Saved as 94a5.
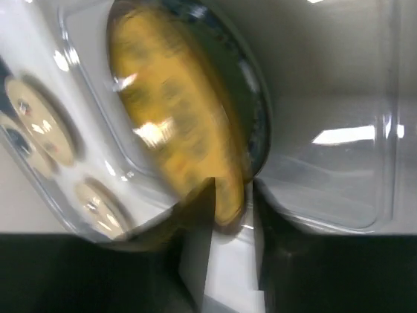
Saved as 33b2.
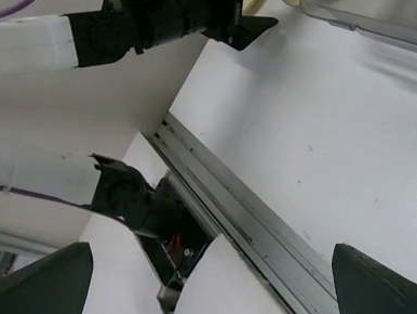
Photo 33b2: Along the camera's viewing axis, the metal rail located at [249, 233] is 517 mm out.
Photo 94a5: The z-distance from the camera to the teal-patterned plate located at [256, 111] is 167 mm.
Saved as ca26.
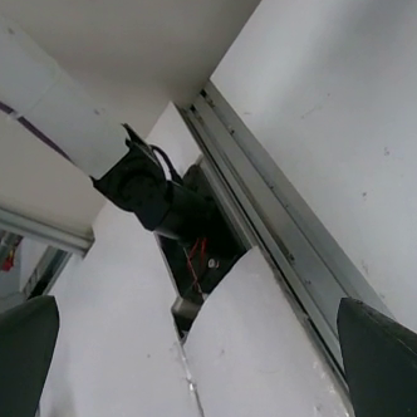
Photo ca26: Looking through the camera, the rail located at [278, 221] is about 503 mm away.
